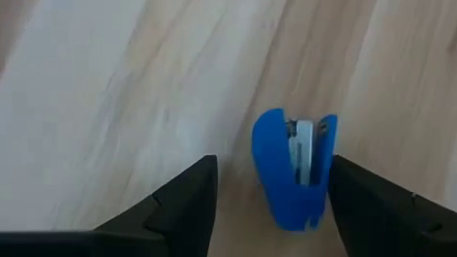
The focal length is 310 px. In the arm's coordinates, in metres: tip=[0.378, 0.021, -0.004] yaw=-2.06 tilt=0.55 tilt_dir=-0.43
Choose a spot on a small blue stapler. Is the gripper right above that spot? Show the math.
Small blue stapler: at (288, 169)
Going straight down, the gripper lands at: (274, 168)
Offset right in the image ≈ 0.004 m
Offset up in the image ≈ 0.000 m
Image right, in the arm's axes = (cos(yaw), sin(yaw)) = (cos(-2.06), sin(-2.06)) = (-0.470, -0.883)
Image up, in the arm's axes = (-sin(yaw), cos(yaw)) = (0.883, -0.470)
Move = offset right × image right + offset up × image up = 0.004 × (-0.470, -0.883) + 0.000 × (0.883, -0.470) = (-0.002, -0.004) m
Goal = tip + move = (0.378, 0.021) + (-0.002, -0.004) = (0.376, 0.017) m
Distance to move = √((-0.002)² + (-0.004)²) = 0.004 m
Lined up (within 0.02 m)? 0.004 < 0.02, so yes
